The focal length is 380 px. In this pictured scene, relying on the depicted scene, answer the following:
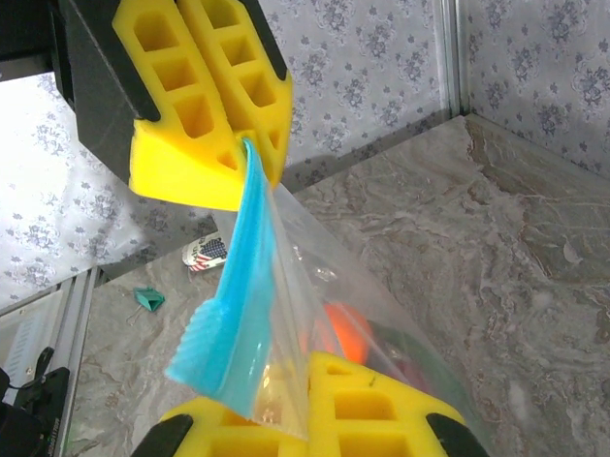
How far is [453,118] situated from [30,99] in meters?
0.655

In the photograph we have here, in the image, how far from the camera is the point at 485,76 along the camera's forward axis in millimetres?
619

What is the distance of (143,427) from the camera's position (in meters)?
0.415

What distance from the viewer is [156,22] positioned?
10.1 centimetres

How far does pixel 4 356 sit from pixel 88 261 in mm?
185

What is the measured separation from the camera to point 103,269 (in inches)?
27.31

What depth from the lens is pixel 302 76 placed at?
60.8 cm

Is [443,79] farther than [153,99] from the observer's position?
Yes

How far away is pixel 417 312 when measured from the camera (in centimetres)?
41.3

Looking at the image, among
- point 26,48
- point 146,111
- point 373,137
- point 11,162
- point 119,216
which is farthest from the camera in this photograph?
point 373,137

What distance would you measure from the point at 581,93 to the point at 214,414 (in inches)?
22.65

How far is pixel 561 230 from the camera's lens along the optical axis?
1.413 feet

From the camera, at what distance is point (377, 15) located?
1.934ft

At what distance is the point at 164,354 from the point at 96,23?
1.517 ft

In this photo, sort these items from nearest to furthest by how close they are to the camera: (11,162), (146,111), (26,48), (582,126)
(146,111) → (26,48) → (582,126) → (11,162)

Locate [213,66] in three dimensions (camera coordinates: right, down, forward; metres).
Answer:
(-0.026, -0.047, 0.110)

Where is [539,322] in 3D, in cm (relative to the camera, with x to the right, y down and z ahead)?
(22.7, 9.2, 36.3)

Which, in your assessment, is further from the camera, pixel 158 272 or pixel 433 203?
pixel 158 272

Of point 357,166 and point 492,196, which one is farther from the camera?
point 357,166

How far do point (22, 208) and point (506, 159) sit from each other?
2.426 feet

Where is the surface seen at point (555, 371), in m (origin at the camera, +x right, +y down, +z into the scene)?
(0.219, 0.126, 0.328)

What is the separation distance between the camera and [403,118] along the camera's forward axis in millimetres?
710

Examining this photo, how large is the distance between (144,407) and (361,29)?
2.003 feet
